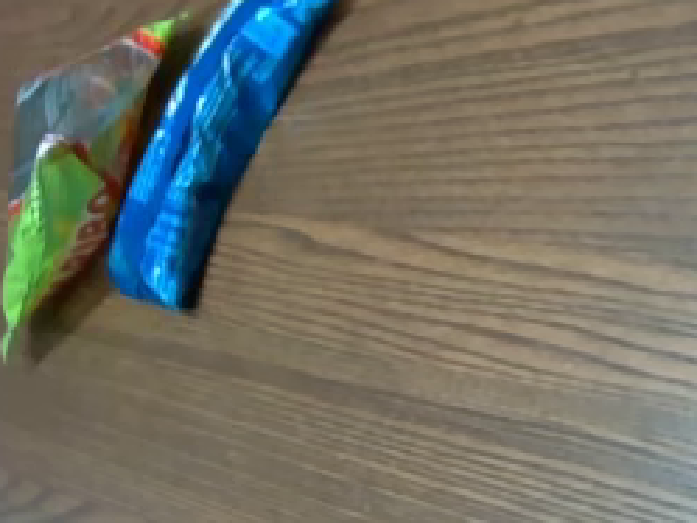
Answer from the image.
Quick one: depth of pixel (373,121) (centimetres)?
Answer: About 44.7 cm
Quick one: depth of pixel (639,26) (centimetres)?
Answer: About 37.3 cm
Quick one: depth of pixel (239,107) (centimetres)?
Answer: About 47.3 cm
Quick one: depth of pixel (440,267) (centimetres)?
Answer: About 40.4 cm
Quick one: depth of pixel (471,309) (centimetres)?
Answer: About 39.0 cm
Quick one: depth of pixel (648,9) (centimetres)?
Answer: About 37.3 cm
